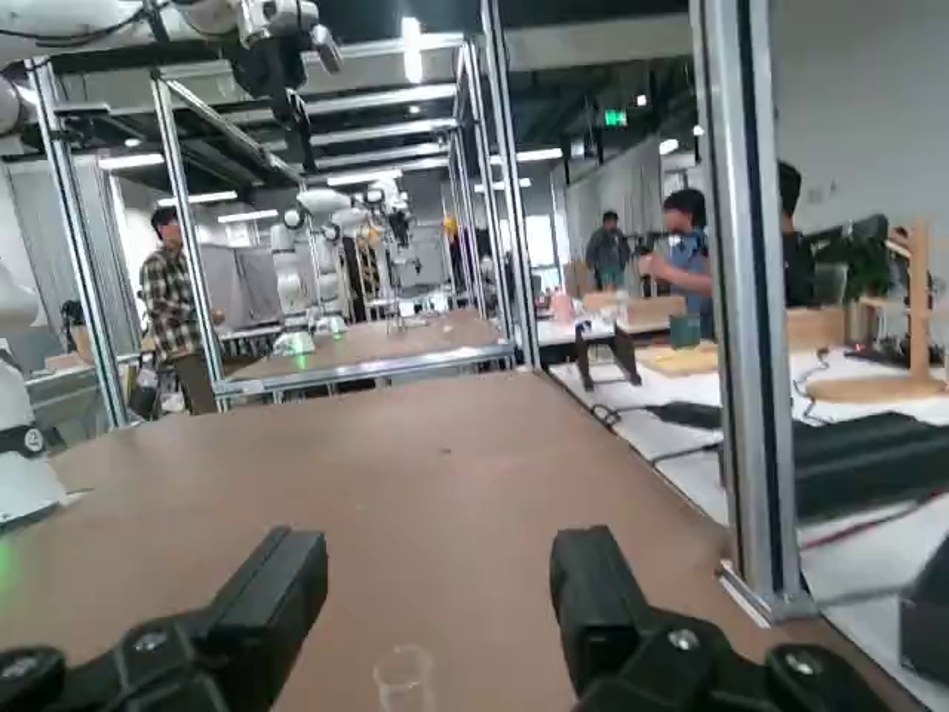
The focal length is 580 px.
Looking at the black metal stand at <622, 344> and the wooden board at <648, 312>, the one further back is the wooden board.
